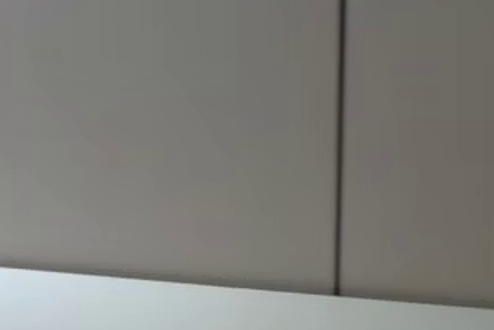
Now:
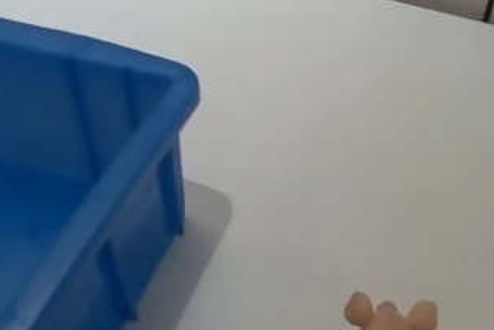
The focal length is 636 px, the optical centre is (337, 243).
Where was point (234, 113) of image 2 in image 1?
out of view
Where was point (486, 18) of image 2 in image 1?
[336, 289]
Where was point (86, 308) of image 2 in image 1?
out of view
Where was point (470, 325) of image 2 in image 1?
out of view
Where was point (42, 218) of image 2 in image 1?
out of view
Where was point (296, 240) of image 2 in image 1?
out of view
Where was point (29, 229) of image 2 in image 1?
out of view
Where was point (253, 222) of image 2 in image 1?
out of view
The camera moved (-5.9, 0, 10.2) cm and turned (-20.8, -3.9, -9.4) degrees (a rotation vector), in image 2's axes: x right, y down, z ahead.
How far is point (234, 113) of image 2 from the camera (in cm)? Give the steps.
Match in image 1: out of view, so can't triangulate
Estimated depth ≈ 34.1 cm
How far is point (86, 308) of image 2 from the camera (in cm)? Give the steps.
Match in image 1: out of view, so can't triangulate
Estimated depth ≈ 20.7 cm
